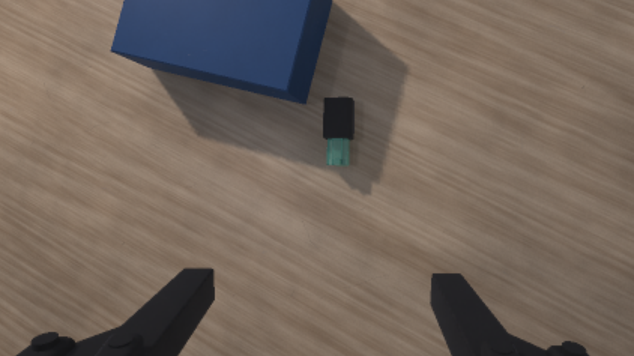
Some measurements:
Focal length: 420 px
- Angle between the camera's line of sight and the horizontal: 76 degrees
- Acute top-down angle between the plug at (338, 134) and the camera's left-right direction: 89 degrees
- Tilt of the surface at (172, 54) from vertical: 89 degrees
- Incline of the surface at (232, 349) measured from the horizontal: 0 degrees
